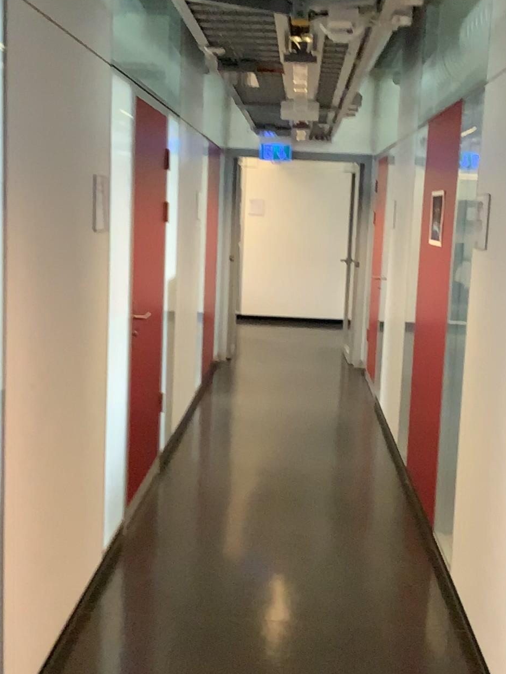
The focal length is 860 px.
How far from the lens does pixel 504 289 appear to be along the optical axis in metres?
2.99

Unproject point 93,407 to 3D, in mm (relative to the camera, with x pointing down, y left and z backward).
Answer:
(277, 628, -3469)

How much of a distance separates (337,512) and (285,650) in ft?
4.82

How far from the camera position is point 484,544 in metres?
3.06

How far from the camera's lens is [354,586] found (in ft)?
12.3

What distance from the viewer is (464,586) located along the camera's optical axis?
3.17 meters

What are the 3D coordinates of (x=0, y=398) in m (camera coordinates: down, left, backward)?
(0.17, 0.69, -2.40)

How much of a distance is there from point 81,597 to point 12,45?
209 centimetres

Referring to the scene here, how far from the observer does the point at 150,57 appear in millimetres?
3846

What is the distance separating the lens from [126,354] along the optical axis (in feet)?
13.6

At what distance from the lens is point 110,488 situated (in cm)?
407

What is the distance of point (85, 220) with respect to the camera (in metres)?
3.16

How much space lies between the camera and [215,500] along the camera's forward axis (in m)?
4.73

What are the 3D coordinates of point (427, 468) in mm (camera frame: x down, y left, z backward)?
(659, -875, -4324)
